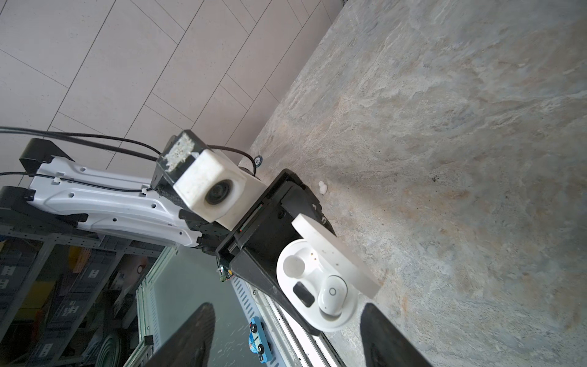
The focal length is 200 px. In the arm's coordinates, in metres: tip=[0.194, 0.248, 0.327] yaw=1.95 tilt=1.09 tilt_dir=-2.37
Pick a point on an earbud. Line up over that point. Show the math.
Earbud: pixel (333, 292)
Where the gripper would land: (321, 316)
Error right in the image: about 0.009 m
Error up in the image: about 0.012 m
Image right, in the arm's axes = (cos(yaw), sin(yaw)) = (cos(1.95), sin(1.95)) = (-0.370, 0.929)
Image up, in the arm's axes = (-sin(yaw), cos(yaw)) = (-0.929, -0.370)
Move = error right * image right + error up * image up = 0.009 * (-0.370, 0.929) + 0.012 * (-0.929, -0.370) = (-0.014, 0.004) m
Goal = tip + move = (0.194, 0.248) + (-0.014, 0.004) = (0.180, 0.252) m
Length of the move = sqrt((-0.014)^2 + 0.004^2) = 0.015 m
Lined up before moving (within 0.02 m)? 0.015 < 0.02, so yes
